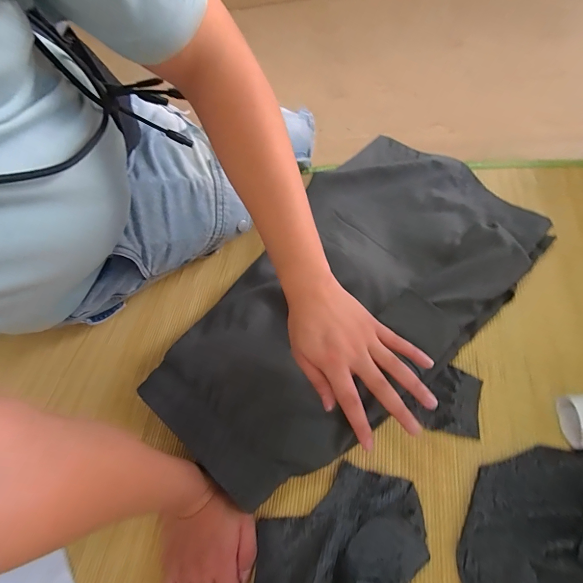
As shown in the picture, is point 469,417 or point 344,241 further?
point 344,241

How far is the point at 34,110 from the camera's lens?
0.785ft

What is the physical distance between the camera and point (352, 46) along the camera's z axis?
51.80 inches

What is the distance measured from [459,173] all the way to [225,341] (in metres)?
0.42

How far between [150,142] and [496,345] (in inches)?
21.27

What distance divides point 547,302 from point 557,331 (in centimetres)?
3.9

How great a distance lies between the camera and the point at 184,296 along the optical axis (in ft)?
1.74

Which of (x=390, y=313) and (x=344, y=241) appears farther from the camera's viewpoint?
(x=344, y=241)

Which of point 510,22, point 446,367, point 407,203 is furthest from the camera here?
point 510,22

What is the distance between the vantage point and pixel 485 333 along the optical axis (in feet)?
1.38

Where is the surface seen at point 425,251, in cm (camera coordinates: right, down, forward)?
(18.2, -5.5, 45.6)

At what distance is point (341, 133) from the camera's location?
1.08 m

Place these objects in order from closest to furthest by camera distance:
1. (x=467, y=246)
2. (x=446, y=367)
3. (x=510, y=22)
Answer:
(x=446, y=367), (x=467, y=246), (x=510, y=22)

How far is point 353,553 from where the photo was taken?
1.074ft

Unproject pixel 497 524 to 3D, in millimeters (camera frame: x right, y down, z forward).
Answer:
(199, 225, 330)

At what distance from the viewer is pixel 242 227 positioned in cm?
48.9

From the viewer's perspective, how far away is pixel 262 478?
350 millimetres

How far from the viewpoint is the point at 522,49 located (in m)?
1.12

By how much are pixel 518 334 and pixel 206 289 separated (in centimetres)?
43.3

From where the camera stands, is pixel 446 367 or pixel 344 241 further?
pixel 344 241

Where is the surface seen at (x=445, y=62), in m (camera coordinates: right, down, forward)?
(0.564, -0.840, 1.212)

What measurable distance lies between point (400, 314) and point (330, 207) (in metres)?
0.19

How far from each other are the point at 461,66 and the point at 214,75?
129.1cm
